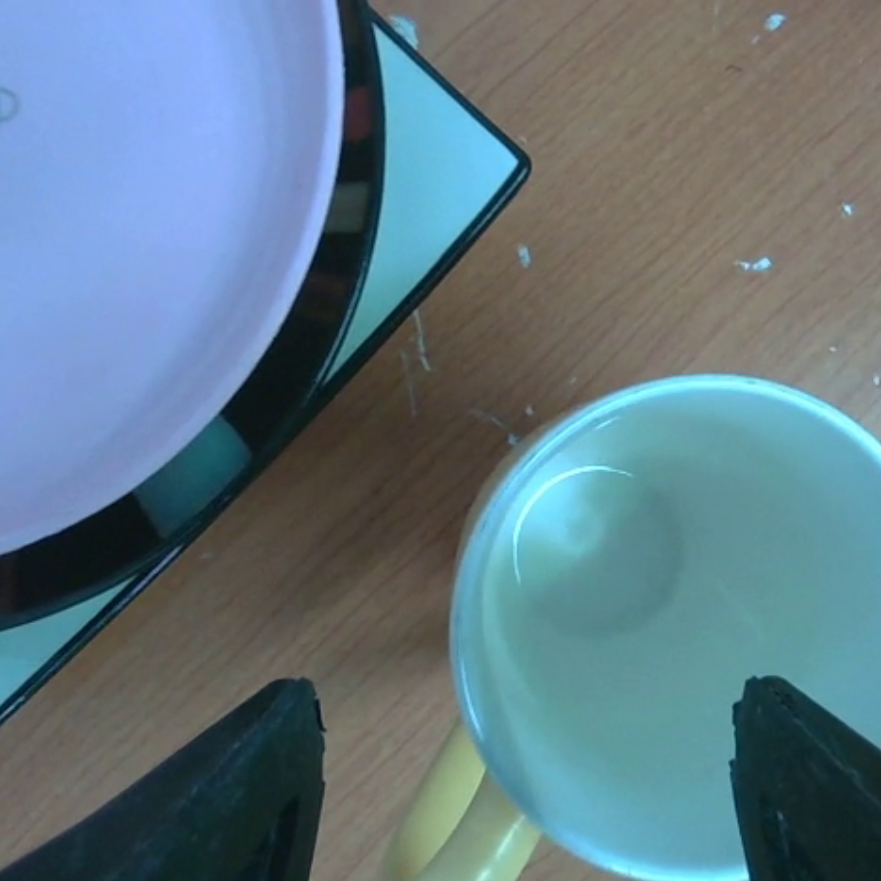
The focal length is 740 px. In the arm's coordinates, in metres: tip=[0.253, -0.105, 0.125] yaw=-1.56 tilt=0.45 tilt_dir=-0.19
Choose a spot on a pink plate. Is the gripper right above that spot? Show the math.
Pink plate: at (129, 159)
Where the gripper would land: (508, 664)
Gap right in the picture ~ -0.083 m
Gap up in the picture ~ 0.105 m
Picture right, in the arm's axes = (cos(yaw), sin(yaw)) = (cos(-1.56), sin(-1.56)) = (0.011, -1.000)
Picture up, in the arm's axes = (-sin(yaw), cos(yaw)) = (1.000, 0.011)
Move = gap right * picture right + gap up * picture up = -0.083 * (0.011, -1.000) + 0.105 * (1.000, 0.011) = (0.104, 0.084) m
Target = tip + move = (0.253, -0.105) + (0.104, 0.084) = (0.357, -0.021) m
Distance to move = sqrt(0.104**2 + 0.084**2) = 0.134 m
Lined up (within 0.02 m)? 0.134 >= 0.02, so no
